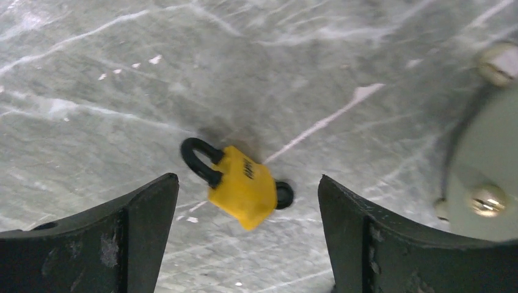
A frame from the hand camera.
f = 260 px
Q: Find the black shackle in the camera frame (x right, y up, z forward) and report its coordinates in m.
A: (-0.040, 0.003, 0.161)
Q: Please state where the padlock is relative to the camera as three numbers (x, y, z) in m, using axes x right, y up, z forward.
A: (-0.006, -0.026, 0.152)
